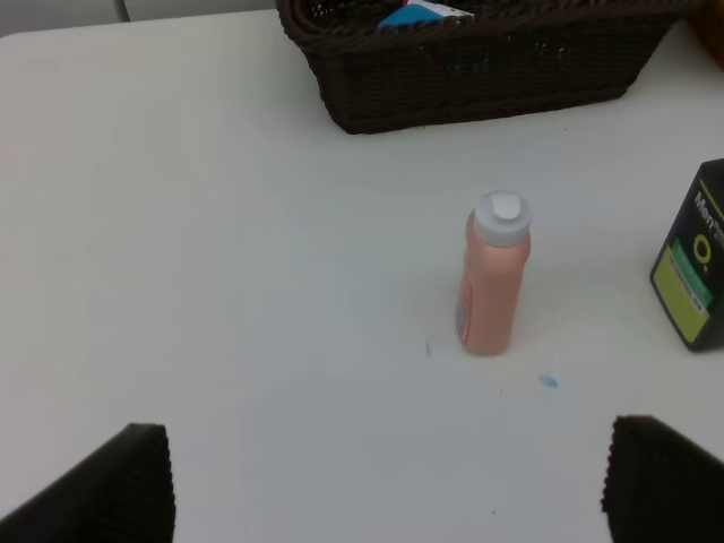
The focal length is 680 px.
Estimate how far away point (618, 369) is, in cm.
41.7
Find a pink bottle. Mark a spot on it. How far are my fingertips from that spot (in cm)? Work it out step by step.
Where the fingertips would meet: pixel (386, 443), depth ≈ 12.4 cm
Pink bottle: pixel (499, 225), depth ≈ 33.9 cm
Forward = object depth - fingertip depth = 33.9 - 12.4 = 21.5 cm
Right of the fingertips ≈ 6.2 cm
Down from the fingertips ≈ -5.5 cm
Straight-line distance = √(forward² + right² + down²) = √(21.5² + 6.2² + (-5.5)²) = 23.0 cm
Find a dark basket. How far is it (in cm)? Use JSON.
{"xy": [526, 55], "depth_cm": 49.5}
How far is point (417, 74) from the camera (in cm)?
49.0
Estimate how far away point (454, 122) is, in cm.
54.7
